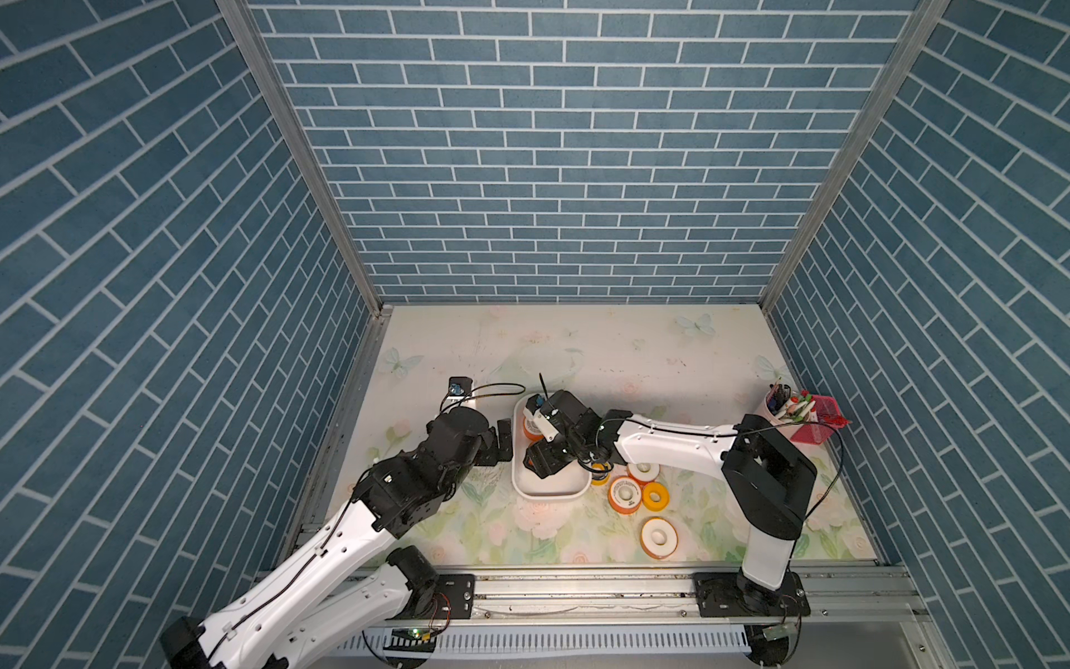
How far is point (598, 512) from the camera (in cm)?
85.6
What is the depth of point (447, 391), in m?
0.62
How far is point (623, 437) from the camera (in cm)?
61.6
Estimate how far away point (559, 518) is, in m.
0.85
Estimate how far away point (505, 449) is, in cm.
66.7
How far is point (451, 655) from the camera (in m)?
0.70
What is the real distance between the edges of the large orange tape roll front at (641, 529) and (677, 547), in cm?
7.4
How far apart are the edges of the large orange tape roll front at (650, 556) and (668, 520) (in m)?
0.08
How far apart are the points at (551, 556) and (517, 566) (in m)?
0.07
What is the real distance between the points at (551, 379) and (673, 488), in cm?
38.4
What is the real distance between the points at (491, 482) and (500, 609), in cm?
23.7
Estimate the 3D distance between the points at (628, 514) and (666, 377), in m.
0.39
